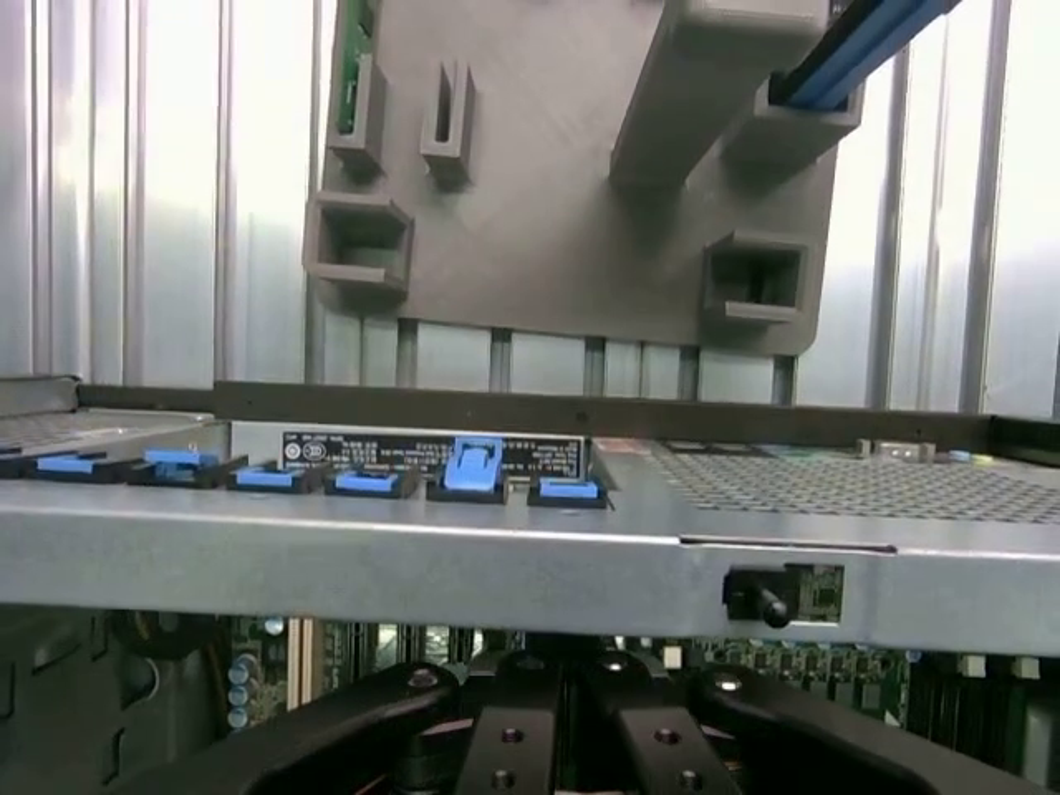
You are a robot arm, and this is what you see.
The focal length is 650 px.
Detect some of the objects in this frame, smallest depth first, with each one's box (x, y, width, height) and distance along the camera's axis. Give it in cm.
black plunger knob: [755, 586, 37, 43]; 9.7 cm
metal server chassis: [0, 384, 1060, 272]; 10.7 cm
blue-black plastic bar: [527, 479, 83, 31]; 12.8 cm
blue latch: [540, 479, 60, 21]; 13.0 cm
blue-black plastic bar: [23, 450, 114, 34]; 13.0 cm
blue latch: [335, 472, 64, 22]; 13.0 cm
blue latch: [36, 455, 60, 20]; 13.0 cm
blue-black plastic bar: [325, 469, 94, 31]; 13.1 cm
blue-black plastic bar: [225, 460, 100, 34]; 13.1 cm
blue latch: [235, 467, 61, 22]; 13.1 cm
blue-black plastic bar: [128, 449, 120, 40]; 13.5 cm
blue latch: [144, 449, 76, 20]; 13.6 cm
blue latch: [442, 437, 62, 55]; 14.2 cm
blue-black plastic bar: [772, 0, 189, 113]; 17.3 cm
green circuit board: [336, 0, 42, 134]; 24.3 cm
green circuit board: [697, 639, 212, 86]; 25.7 cm
green circuit board: [227, 616, 61, 114]; 26.1 cm

